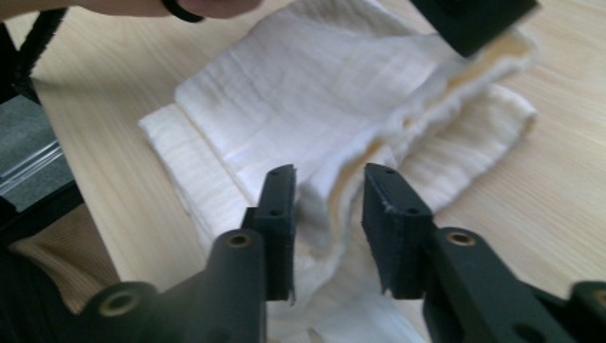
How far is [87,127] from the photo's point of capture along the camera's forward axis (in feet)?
0.636

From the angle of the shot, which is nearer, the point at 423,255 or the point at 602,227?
the point at 423,255

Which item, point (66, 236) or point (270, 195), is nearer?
point (270, 195)

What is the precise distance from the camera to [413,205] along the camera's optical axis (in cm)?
7.6

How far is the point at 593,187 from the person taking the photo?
0.128m

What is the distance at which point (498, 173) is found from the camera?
0.137 m

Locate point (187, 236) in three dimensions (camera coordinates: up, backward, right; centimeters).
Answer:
(-3.0, -14.4, -5.3)

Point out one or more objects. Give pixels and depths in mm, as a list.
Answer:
- towel (300, 92): 173 mm

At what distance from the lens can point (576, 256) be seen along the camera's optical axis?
11.6cm

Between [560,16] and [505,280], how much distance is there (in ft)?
0.673

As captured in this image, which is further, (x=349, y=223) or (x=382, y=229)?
(x=349, y=223)

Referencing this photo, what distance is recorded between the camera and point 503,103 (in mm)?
147

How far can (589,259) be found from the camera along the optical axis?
0.115 metres

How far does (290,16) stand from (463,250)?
182mm

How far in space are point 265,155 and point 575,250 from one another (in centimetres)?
13.2

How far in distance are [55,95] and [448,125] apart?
0.256 metres

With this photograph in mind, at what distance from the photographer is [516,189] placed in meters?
0.133

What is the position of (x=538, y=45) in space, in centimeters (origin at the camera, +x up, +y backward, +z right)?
(7.0, -17.1, 13.1)
